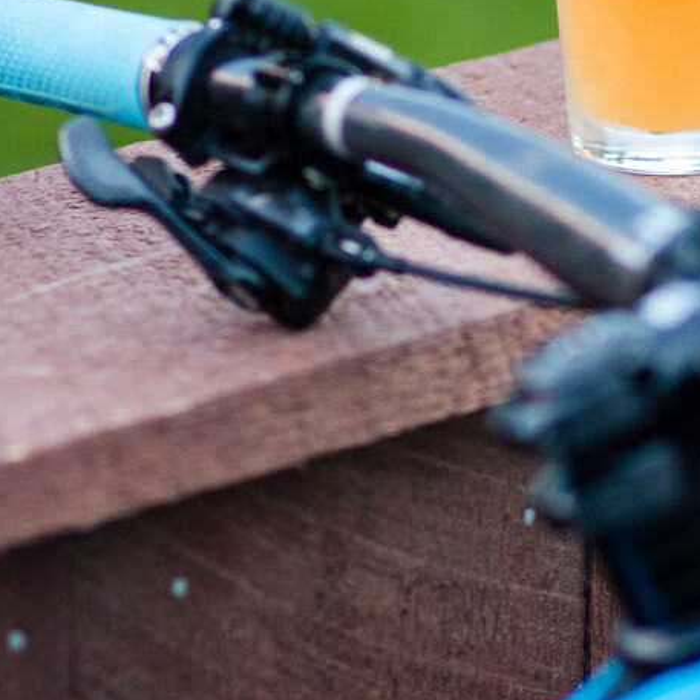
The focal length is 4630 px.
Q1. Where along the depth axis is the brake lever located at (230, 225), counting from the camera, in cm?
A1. Roughly 121.1 centimeters.

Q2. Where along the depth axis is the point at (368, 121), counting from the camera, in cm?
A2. Roughly 114.4 centimeters.

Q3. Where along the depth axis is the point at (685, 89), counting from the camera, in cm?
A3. Roughly 136.1 centimeters.

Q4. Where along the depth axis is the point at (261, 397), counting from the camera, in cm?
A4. Roughly 123.8 centimeters.

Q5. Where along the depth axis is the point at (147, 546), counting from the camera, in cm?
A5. Roughly 126.4 centimeters.

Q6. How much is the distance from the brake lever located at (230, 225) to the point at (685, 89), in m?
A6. Roughly 0.192 meters.

